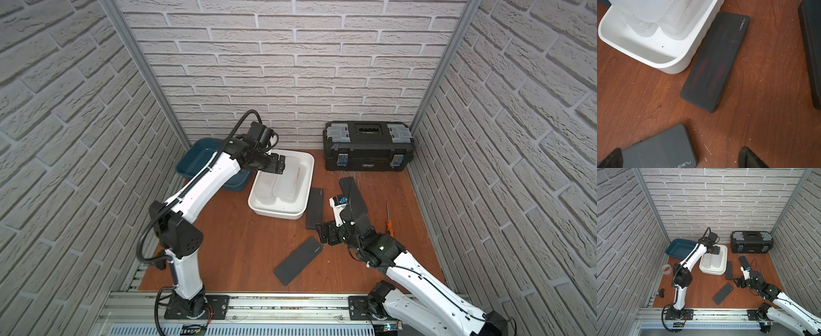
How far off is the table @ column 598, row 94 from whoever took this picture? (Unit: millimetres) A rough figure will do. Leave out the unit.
299
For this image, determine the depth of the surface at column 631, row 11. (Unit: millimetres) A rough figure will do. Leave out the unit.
248
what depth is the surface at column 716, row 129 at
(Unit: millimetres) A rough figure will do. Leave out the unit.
253
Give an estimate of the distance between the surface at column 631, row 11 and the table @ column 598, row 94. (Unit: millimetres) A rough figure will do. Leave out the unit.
209
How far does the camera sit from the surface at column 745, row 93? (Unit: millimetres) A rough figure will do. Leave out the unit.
266
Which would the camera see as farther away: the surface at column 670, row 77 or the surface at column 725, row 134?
surface at column 670, row 77
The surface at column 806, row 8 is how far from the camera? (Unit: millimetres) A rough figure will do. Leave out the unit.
277
